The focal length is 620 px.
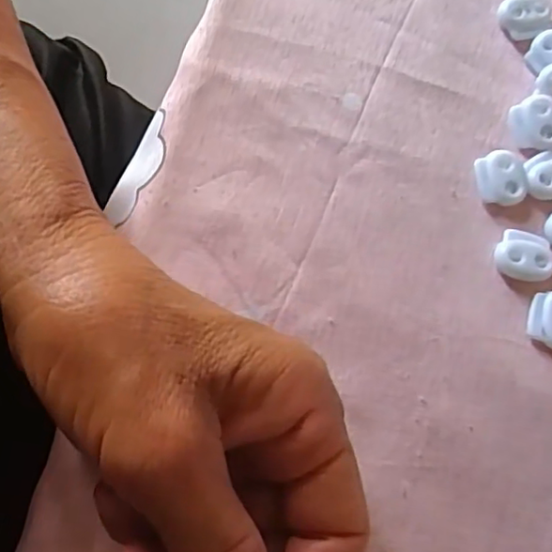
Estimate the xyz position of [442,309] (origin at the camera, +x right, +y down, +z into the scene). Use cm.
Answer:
(6.2, 1.3, 24.9)

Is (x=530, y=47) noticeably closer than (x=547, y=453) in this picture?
No

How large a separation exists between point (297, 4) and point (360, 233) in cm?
10.5

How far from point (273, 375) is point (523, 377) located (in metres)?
0.12

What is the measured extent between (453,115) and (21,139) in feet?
0.58

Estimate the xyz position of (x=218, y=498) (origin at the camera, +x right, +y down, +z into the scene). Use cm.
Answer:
(-1.4, 5.3, 15.0)

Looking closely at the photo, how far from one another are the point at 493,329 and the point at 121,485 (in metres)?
0.16

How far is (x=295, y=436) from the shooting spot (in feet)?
0.55

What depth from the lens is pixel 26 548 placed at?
0.685 ft

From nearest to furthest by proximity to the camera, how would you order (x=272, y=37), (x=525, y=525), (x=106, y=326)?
1. (x=106, y=326)
2. (x=525, y=525)
3. (x=272, y=37)

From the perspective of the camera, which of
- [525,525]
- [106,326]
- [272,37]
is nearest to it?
[106,326]

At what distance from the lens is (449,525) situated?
9.19 inches

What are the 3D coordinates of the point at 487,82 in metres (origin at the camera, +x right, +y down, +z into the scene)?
(0.087, -0.081, 0.272)

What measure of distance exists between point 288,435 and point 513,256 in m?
0.13

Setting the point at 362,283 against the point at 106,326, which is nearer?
the point at 106,326

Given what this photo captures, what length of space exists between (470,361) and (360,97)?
113 millimetres

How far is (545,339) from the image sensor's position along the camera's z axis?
0.25m

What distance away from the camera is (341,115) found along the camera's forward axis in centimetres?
26.0

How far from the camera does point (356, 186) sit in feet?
0.83

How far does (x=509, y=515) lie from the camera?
0.24 meters

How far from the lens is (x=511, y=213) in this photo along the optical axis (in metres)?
0.26

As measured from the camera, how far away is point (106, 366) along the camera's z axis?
144 mm
